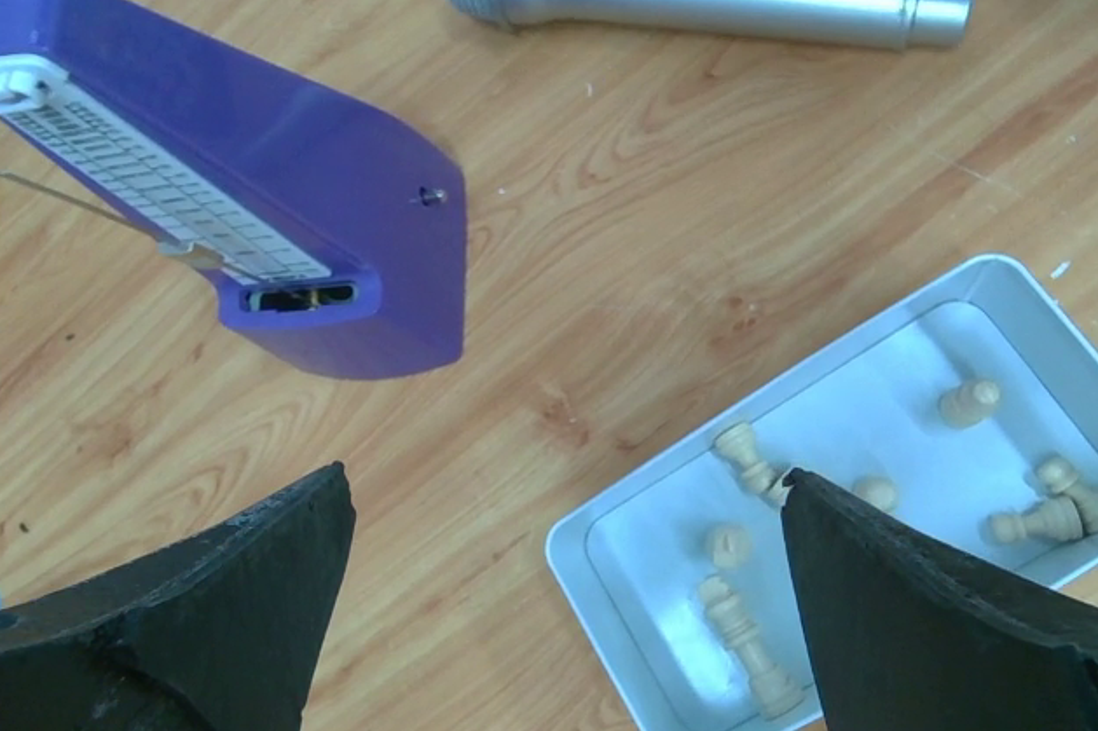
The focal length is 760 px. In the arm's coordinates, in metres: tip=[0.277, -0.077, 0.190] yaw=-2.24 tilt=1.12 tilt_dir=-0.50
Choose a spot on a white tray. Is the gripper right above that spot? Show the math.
White tray: pixel (845, 419)
Where the gripper would land: (703, 520)
Offset right in the picture ≈ 0.059 m
Offset up in the picture ≈ 0.040 m
Picture right, in the arm's axes = (cos(yaw), sin(yaw)) = (cos(-2.24), sin(-2.24)) = (-0.620, -0.784)
Picture up, in the arm's axes = (-sin(yaw), cos(yaw)) = (0.784, -0.620)
Move = offset right · picture right + offset up · picture up = 0.059 · (-0.620, -0.784) + 0.040 · (0.784, -0.620) = (-0.005, -0.071) m
Target = tip + move = (0.277, -0.077) + (-0.005, -0.071) = (0.272, -0.148) m
Length of the move = √((-0.005)² + (-0.071)²) = 0.071 m
Lined up (within 0.02 m)? 0.071 ≥ 0.02, so no
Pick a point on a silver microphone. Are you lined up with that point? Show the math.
Silver microphone: pixel (885, 9)
Where the gripper would land: (703, 520)
Offset right in the picture ≈ 0.084 m
Offset up in the picture ≈ 0.204 m
Picture right, in the arm's axes = (cos(yaw), sin(yaw)) = (cos(-2.24), sin(-2.24)) = (-0.620, -0.784)
Picture up, in the arm's axes = (-sin(yaw), cos(yaw)) = (0.784, -0.620)
Move = offset right · picture right + offset up · picture up = 0.084 · (-0.620, -0.784) + 0.204 · (0.784, -0.620) = (0.108, -0.192) m
Target = tip + move = (0.277, -0.077) + (0.108, -0.192) = (0.385, -0.269) m
Length of the move = √(0.108² + (-0.192)²) = 0.220 m
Lined up (within 0.02 m)? 0.220 ≥ 0.02, so no
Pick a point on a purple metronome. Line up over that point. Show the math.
Purple metronome: pixel (285, 187)
Where the gripper would land: (703, 520)
Offset right in the picture ≈ -0.121 m
Offset up in the picture ≈ 0.108 m
Picture right, in the arm's axes = (cos(yaw), sin(yaw)) = (cos(-2.24), sin(-2.24)) = (-0.620, -0.784)
Picture up, in the arm's axes = (-sin(yaw), cos(yaw)) = (0.784, -0.620)
Move = offset right · picture right + offset up · picture up = -0.121 · (-0.620, -0.784) + 0.108 · (0.784, -0.620) = (0.160, 0.028) m
Target = tip + move = (0.277, -0.077) + (0.160, 0.028) = (0.437, -0.049) m
Length of the move = √(0.160² + 0.028²) = 0.162 m
Already lined up (within 0.02 m)? 0.162 ≥ 0.02, so no
